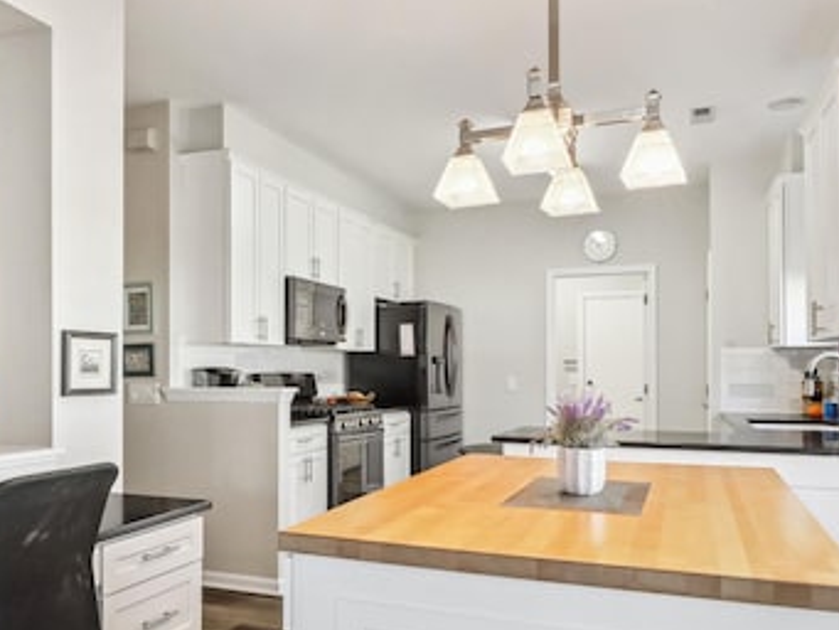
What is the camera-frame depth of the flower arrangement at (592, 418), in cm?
185.4
